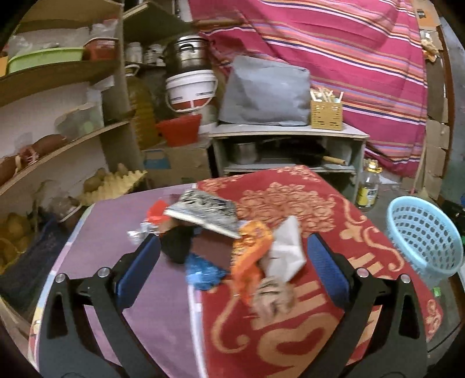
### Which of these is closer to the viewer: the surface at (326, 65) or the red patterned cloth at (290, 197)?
The red patterned cloth at (290, 197)

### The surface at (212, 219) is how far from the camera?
Roughly 21.7 centimeters

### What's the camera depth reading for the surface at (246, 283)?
Roughly 19.3 centimeters

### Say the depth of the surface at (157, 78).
Roughly 91.9 centimeters

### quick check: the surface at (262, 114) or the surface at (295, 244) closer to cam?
The surface at (295, 244)

